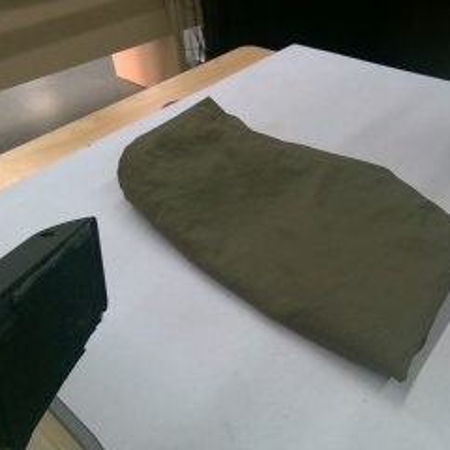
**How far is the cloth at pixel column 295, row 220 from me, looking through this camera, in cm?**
That's 31.0 cm.

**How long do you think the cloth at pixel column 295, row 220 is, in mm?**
around 269 mm

